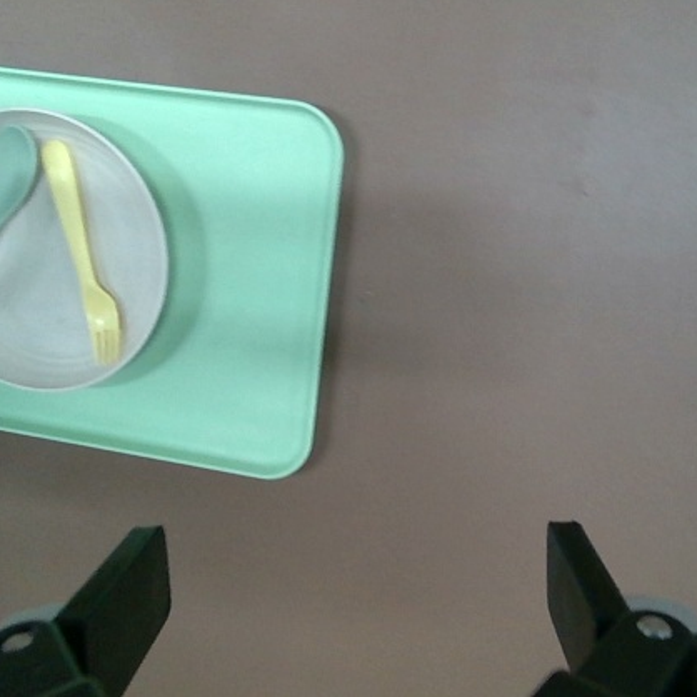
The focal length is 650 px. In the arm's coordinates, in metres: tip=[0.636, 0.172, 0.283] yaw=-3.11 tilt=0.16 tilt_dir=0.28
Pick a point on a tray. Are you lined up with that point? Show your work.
Tray: at (239, 170)
Where the gripper would land: (444, 322)
Error right in the picture ~ -0.140 m
Error up in the picture ~ 0.105 m
Picture right, in the arm's axes = (cos(yaw), sin(yaw)) = (cos(-3.11), sin(-3.11)) = (-1.000, -0.032)
Picture up, in the arm's axes = (-sin(yaw), cos(yaw)) = (0.032, -1.000)
Move = error right * picture right + error up * picture up = -0.140 * (-1.000, -0.032) + 0.105 * (0.032, -1.000) = (0.143, -0.101) m
Target = tip + move = (0.636, 0.172) + (0.143, -0.101) = (0.779, 0.071) m
Length of the move = sqrt(0.143**2 + (-0.101)**2) = 0.175 m
Lined up (within 0.02 m)? 0.175 >= 0.02, so no
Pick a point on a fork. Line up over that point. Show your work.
Fork: at (99, 304)
Where the gripper would land: (444, 322)
Error right in the picture ~ -0.246 m
Error up in the picture ~ 0.013 m
Picture right, in the arm's axes = (cos(yaw), sin(yaw)) = (cos(-3.11), sin(-3.11)) = (-1.000, -0.032)
Picture up, in the arm's axes = (-sin(yaw), cos(yaw)) = (0.032, -1.000)
Move = error right * picture right + error up * picture up = -0.246 * (-1.000, -0.032) + 0.013 * (0.032, -1.000) = (0.246, -0.005) m
Target = tip + move = (0.636, 0.172) + (0.246, -0.005) = (0.882, 0.167) m
Length of the move = sqrt(0.246**2 + (-0.005)**2) = 0.246 m
Already lined up (within 0.02 m)? 0.246 >= 0.02, so no
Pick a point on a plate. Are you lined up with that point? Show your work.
Plate: at (24, 337)
Where the gripper would land: (444, 322)
Error right in the picture ~ -0.316 m
Error up in the picture ~ -0.014 m
Picture right, in the arm's axes = (cos(yaw), sin(yaw)) = (cos(-3.11), sin(-3.11)) = (-1.000, -0.032)
Picture up, in the arm's axes = (-sin(yaw), cos(yaw)) = (0.032, -1.000)
Move = error right * picture right + error up * picture up = -0.316 * (-1.000, -0.032) + (-0.014) * (0.032, -1.000) = (0.316, 0.024) m
Target = tip + move = (0.636, 0.172) + (0.316, 0.024) = (0.952, 0.196) m
Length of the move = sqrt(0.316**2 + 0.024**2) = 0.317 m
Lined up (within 0.02 m)? 0.317 >= 0.02, so no
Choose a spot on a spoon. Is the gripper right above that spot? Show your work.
Spoon: at (14, 154)
Where the gripper would land: (444, 322)
Error right in the picture ~ -0.294 m
Error up in the picture ~ 0.119 m
Picture right, in the arm's axes = (cos(yaw), sin(yaw)) = (cos(-3.11), sin(-3.11)) = (-1.000, -0.032)
Picture up, in the arm's axes = (-sin(yaw), cos(yaw)) = (0.032, -1.000)
Move = error right * picture right + error up * picture up = -0.294 * (-1.000, -0.032) + 0.119 * (0.032, -1.000) = (0.298, -0.110) m
Target = tip + move = (0.636, 0.172) + (0.298, -0.110) = (0.934, 0.062) m
Length of the move = sqrt(0.298**2 + (-0.110)**2) = 0.318 m
Lined up (within 0.02 m)? 0.318 >= 0.02, so no
